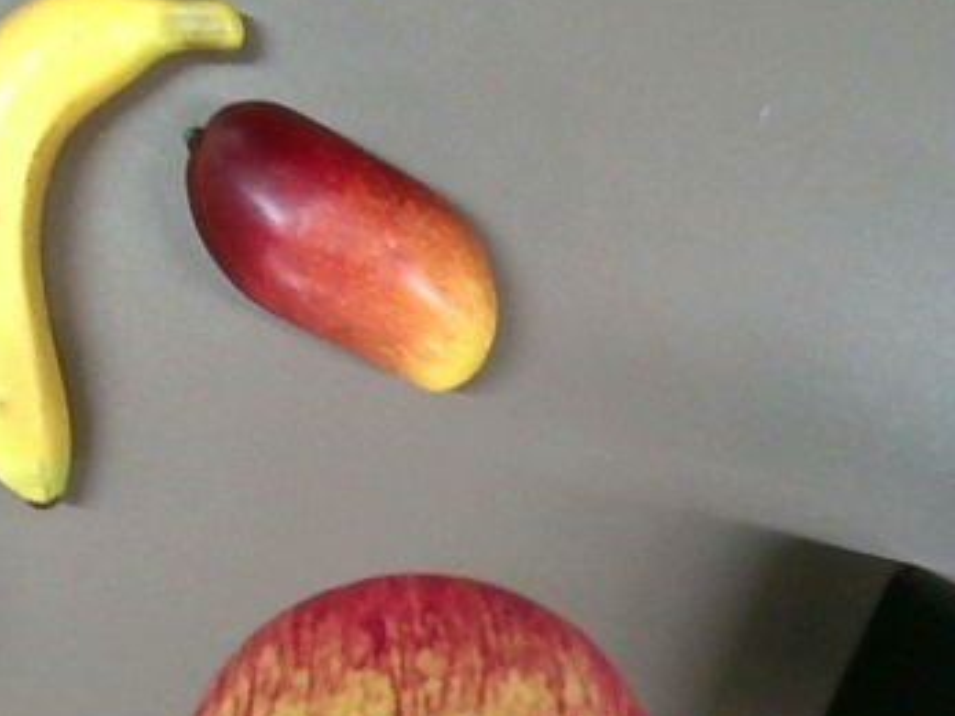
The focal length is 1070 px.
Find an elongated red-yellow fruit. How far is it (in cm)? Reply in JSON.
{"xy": [337, 240], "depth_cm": 34.3}
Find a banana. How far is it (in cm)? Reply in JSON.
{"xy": [78, 42], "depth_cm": 35.2}
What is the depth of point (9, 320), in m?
0.368
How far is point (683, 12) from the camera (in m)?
0.383
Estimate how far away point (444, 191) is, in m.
0.394
